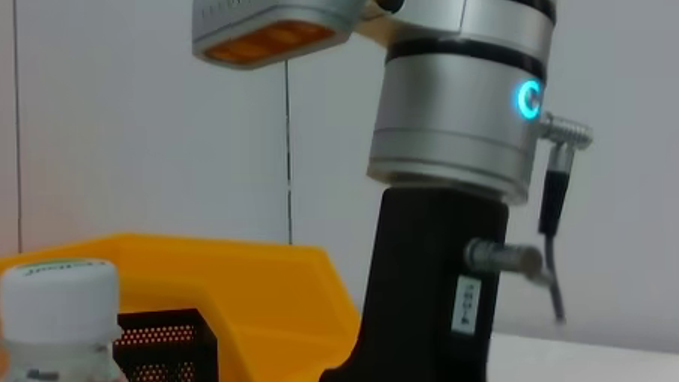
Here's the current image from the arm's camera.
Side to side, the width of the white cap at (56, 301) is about 0.021 m.
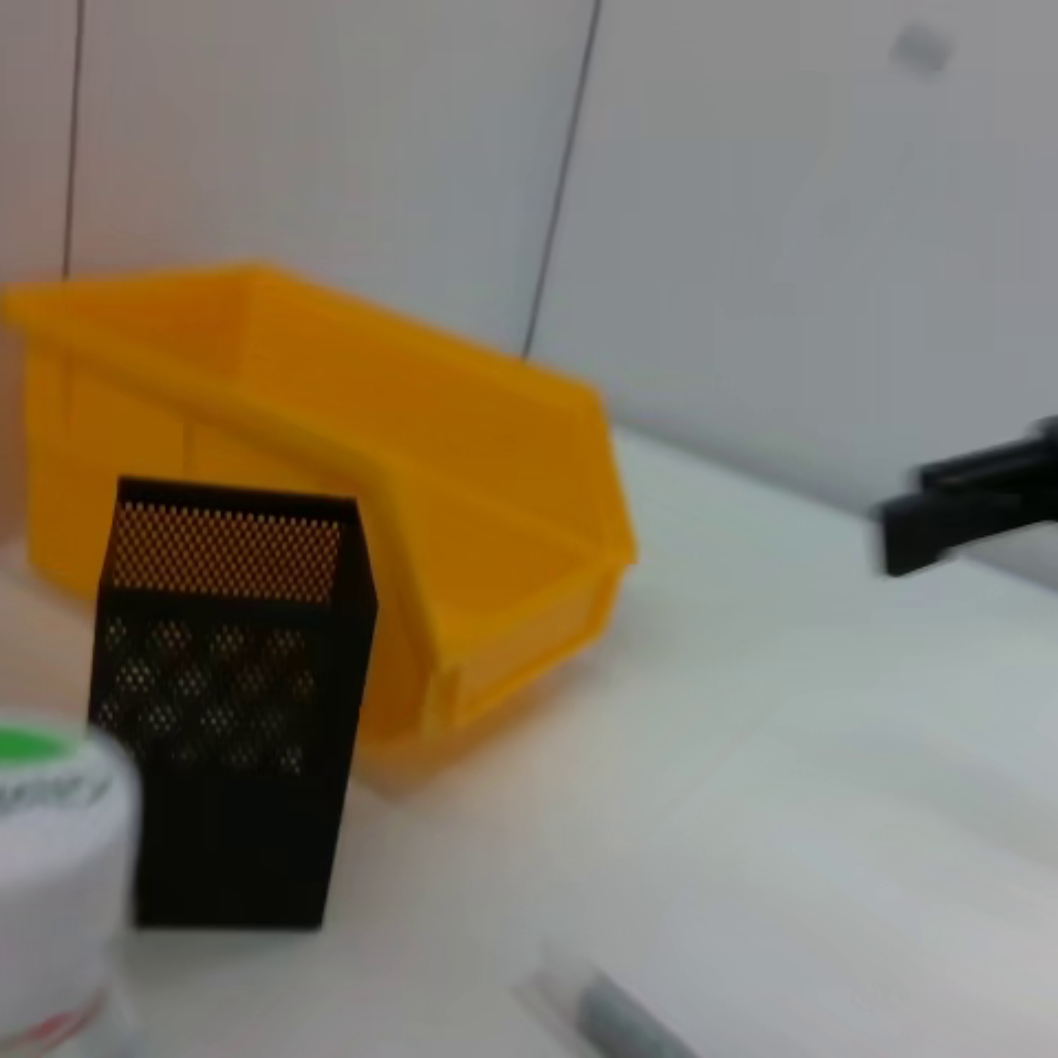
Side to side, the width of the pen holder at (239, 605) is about 0.070 m.
